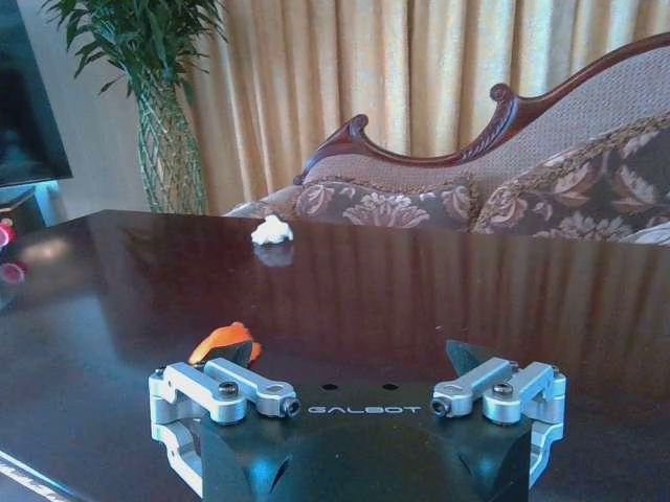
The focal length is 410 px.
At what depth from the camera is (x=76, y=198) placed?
2.50 metres

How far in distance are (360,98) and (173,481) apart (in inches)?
89.32

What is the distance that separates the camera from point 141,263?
529 millimetres

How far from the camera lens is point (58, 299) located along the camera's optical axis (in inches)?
17.76

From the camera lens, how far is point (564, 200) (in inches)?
48.88

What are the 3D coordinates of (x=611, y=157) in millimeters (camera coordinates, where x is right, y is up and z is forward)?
(815, 277, 1178)

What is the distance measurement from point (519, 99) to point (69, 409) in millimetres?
1620

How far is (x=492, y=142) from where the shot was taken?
155.3cm

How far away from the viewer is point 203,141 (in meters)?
2.78

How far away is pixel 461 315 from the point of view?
33.9 centimetres

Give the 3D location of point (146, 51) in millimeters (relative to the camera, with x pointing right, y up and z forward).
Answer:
(-845, 922, 1861)

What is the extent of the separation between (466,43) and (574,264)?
6.156 feet

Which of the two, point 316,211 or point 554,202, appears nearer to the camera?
point 554,202

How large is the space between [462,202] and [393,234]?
102.2 cm

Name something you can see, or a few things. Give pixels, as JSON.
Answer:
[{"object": "scrap", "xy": [223, 342]}]

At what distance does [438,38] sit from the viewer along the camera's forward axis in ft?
6.53

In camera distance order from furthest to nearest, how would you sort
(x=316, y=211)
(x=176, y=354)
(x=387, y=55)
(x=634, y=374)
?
1. (x=387, y=55)
2. (x=316, y=211)
3. (x=176, y=354)
4. (x=634, y=374)

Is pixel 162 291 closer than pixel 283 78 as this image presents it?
Yes
